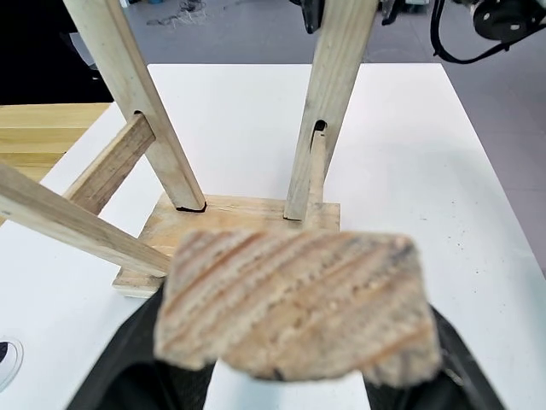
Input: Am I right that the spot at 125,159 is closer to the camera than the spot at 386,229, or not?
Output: yes
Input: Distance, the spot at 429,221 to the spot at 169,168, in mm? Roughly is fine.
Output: The real-world distance between the spot at 429,221 and the spot at 169,168 is approximately 316 millimeters.
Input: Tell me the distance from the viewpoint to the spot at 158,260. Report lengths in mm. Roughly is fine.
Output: Looking through the camera, the spot at 158,260 is about 241 millimeters away.
